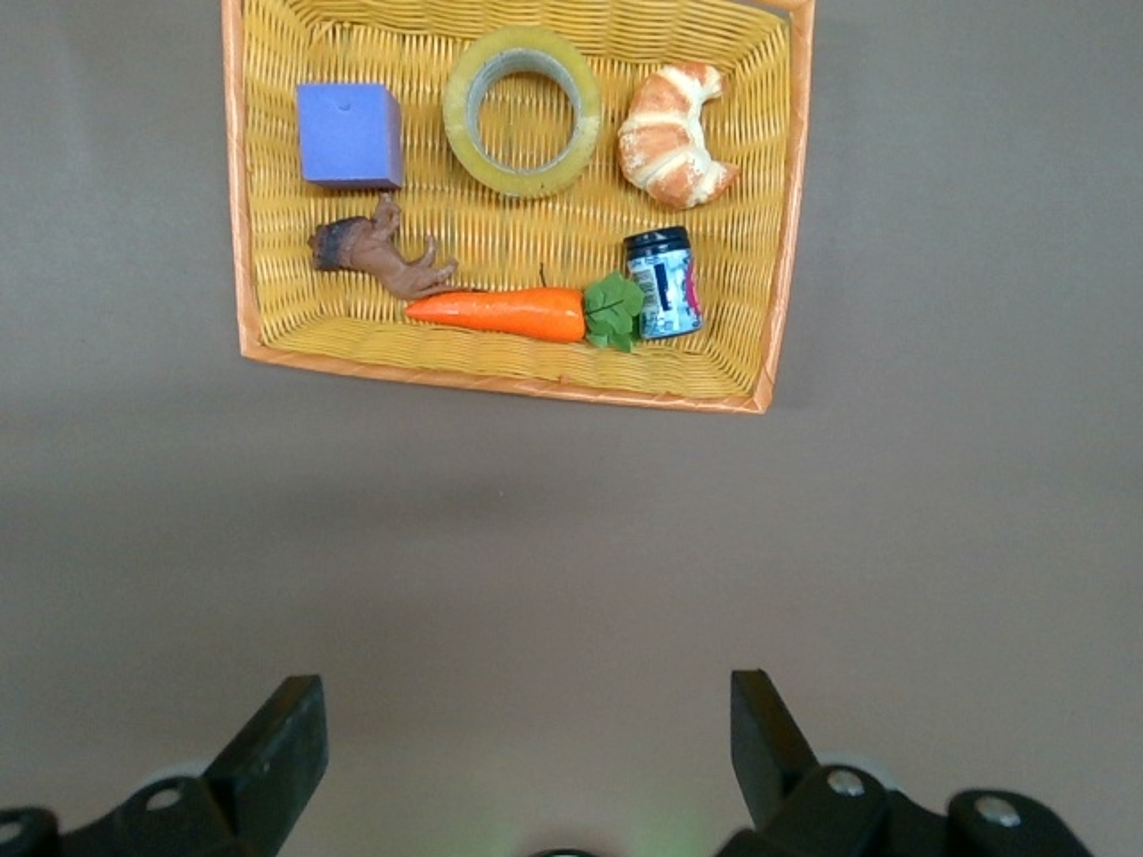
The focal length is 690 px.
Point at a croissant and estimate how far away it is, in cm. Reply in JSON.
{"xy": [665, 159], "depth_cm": 49.4}
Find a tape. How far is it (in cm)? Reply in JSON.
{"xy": [506, 52], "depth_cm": 47.9}
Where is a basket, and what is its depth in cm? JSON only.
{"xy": [304, 316], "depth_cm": 53.6}
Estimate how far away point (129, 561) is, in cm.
60.3
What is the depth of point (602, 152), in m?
0.536
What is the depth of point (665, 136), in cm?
49.0
